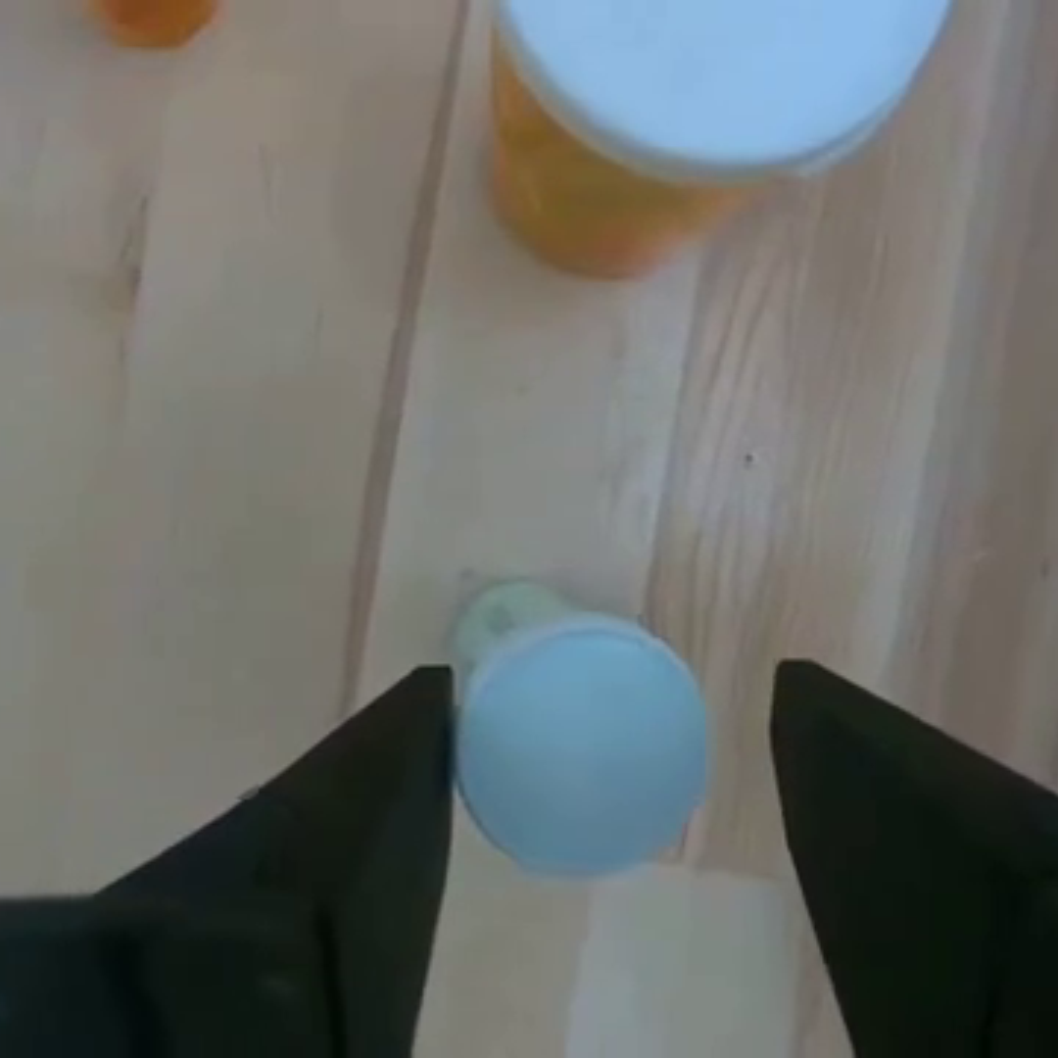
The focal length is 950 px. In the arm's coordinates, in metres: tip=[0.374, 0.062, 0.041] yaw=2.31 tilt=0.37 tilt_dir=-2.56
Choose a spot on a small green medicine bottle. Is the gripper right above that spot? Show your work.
Small green medicine bottle: pixel (577, 736)
Going straight down, the gripper lands at: (588, 694)
Offset right in the image ≈ -0.003 m
Offset up in the image ≈ -0.002 m
Image right, in the arm's axes = (cos(yaw), sin(yaw)) = (cos(2.31), sin(2.31)) = (-0.674, 0.739)
Image up, in the arm's axes = (-sin(yaw), cos(yaw)) = (-0.739, -0.674)
Move = offset right × image right + offset up × image up = -0.003 × (-0.674, 0.739) + (-0.002) × (-0.739, -0.674) = (0.004, -0.001) m
Goal = tip + move = (0.374, 0.062) + (0.004, -0.001) = (0.378, 0.061) m
Distance to move = √(0.004² + (-0.001)²) = 0.004 m
Lined up (within 0.02 m)? 0.004 < 0.02, so yes
